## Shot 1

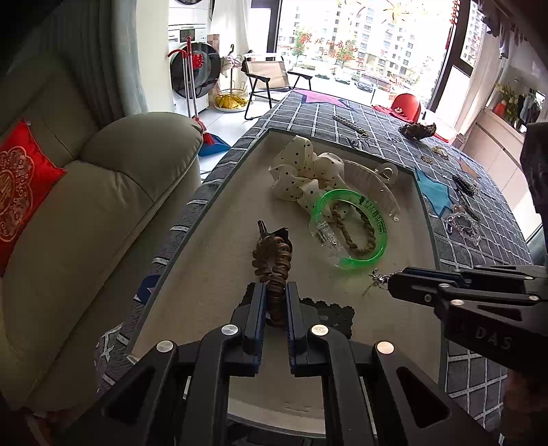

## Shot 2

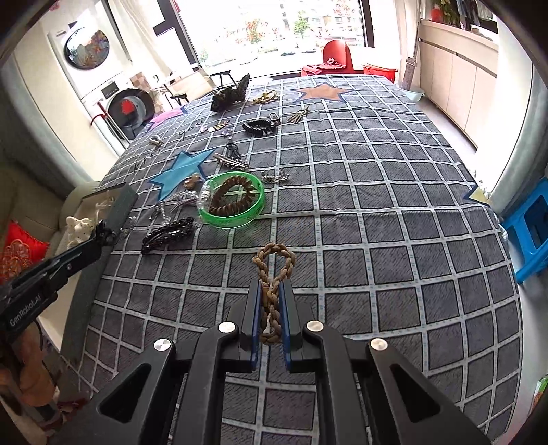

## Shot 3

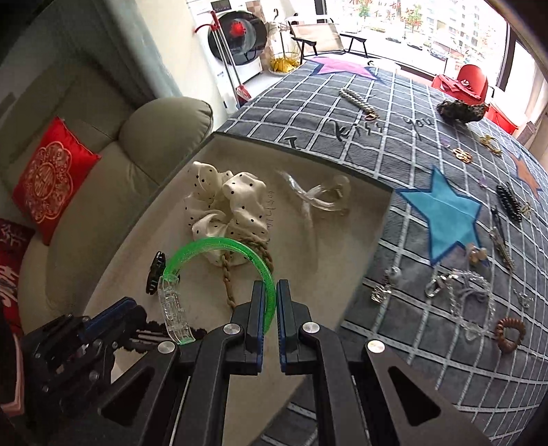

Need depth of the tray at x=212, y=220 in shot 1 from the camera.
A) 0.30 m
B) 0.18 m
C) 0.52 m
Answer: B
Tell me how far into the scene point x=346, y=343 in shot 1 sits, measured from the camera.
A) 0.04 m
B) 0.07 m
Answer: B
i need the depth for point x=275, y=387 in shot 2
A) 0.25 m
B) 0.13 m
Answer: B
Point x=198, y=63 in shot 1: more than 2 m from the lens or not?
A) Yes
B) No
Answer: B
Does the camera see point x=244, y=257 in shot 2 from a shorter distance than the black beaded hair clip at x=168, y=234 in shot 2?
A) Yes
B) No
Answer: A
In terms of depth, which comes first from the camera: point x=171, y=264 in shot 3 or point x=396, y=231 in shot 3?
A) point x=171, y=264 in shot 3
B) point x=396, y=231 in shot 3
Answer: A
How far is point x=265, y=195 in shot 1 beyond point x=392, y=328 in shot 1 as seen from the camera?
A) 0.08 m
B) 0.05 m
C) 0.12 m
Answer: A
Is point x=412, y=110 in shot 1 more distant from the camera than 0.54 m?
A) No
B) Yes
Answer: B
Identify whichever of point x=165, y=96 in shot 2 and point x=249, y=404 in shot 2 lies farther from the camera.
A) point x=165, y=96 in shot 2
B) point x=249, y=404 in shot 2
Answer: A
